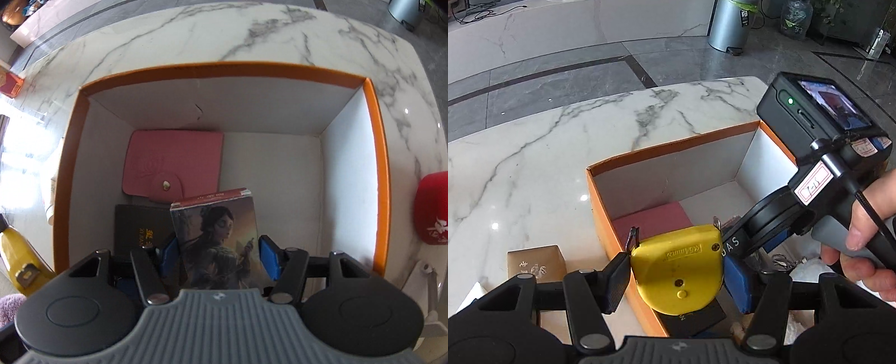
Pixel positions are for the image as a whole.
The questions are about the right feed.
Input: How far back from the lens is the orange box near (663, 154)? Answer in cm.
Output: 28.5 cm
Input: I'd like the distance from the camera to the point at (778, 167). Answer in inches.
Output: 12.8 in
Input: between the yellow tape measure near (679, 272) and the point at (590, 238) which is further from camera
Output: the point at (590, 238)
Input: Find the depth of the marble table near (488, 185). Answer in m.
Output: 0.350 m
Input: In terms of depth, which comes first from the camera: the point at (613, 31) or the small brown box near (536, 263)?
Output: the small brown box near (536, 263)
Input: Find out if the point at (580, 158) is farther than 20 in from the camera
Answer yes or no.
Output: no
